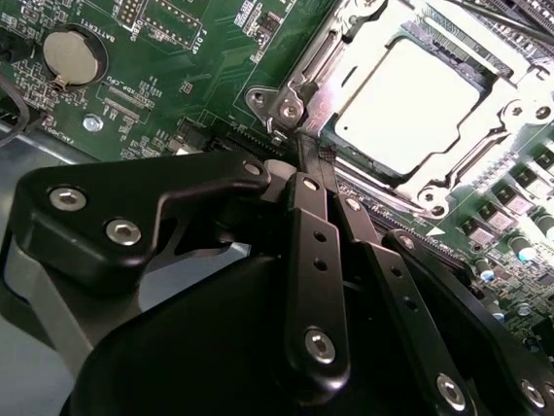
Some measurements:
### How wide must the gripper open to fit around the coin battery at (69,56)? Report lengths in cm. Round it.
Around 2 cm, I'd say.

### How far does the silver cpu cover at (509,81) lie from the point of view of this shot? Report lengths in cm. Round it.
14 cm from the camera.

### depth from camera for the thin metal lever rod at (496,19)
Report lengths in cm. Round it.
13 cm from the camera.

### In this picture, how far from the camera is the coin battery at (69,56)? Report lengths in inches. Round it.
Depth: 5 in.

